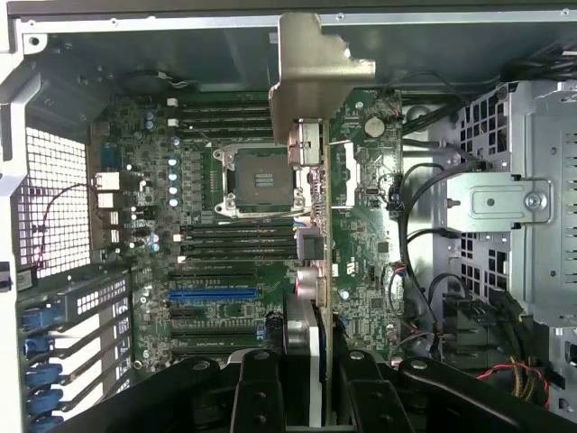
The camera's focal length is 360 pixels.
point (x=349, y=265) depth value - 14.5 in.
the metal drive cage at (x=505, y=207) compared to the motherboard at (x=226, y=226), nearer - The metal drive cage.
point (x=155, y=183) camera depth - 14.4 in.
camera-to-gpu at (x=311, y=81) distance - 3.8 in.
